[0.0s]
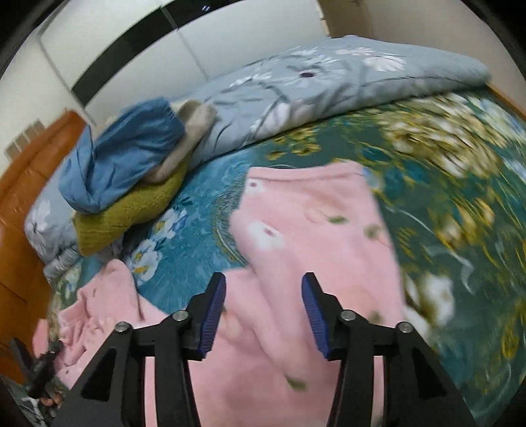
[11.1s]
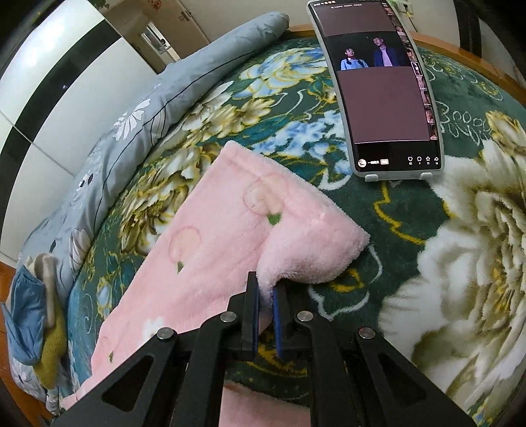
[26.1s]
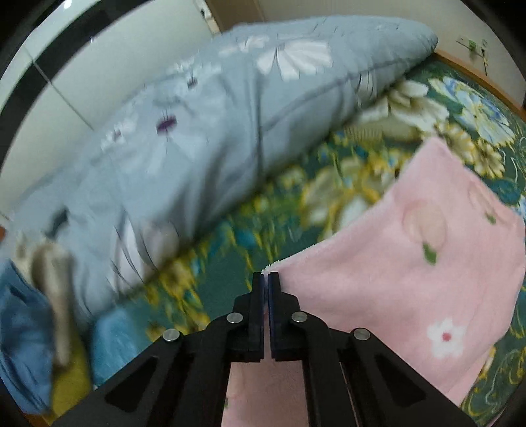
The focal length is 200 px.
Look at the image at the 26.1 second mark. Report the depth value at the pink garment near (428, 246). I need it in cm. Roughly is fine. 12 centimetres.
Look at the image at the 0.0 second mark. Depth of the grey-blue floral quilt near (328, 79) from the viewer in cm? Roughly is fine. 31 centimetres.
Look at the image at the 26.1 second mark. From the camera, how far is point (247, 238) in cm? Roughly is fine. 18 centimetres.
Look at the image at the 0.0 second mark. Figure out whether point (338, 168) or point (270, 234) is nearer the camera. Point (270, 234).
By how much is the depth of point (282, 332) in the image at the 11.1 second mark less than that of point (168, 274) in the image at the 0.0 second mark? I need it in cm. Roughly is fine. 20 centimetres.
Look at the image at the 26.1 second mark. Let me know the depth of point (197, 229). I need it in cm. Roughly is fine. 19 centimetres.
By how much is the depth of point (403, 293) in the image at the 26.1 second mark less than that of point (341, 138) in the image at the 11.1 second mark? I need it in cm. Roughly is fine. 5 centimetres.
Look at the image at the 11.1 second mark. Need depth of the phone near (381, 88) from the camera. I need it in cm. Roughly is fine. 10 centimetres.
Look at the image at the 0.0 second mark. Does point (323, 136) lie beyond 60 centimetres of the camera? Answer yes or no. No.
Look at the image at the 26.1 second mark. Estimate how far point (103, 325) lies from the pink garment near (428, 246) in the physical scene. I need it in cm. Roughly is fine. 39 centimetres.
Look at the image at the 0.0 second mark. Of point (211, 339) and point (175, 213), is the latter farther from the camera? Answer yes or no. Yes.
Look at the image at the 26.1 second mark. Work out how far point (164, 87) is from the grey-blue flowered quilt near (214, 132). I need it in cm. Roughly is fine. 45 centimetres.
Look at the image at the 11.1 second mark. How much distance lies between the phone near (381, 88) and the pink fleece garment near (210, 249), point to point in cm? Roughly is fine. 18 centimetres.
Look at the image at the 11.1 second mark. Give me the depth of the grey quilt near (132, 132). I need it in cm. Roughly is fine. 30 centimetres.
